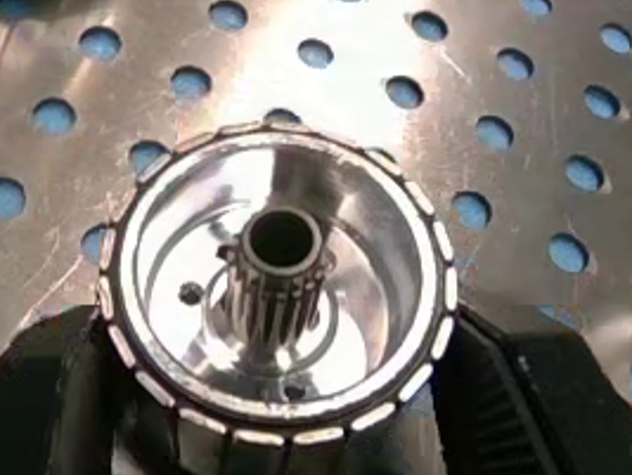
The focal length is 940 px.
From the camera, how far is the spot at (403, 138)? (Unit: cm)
The depth is 14.4cm.
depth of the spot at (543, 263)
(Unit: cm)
13.8cm, roughly.
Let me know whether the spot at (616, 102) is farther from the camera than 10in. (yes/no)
No.
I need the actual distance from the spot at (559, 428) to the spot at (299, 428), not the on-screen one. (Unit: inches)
Around 1.0in, point to point.
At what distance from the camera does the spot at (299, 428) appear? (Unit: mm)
Depth: 91mm.
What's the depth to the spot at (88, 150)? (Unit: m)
That's 0.131m.
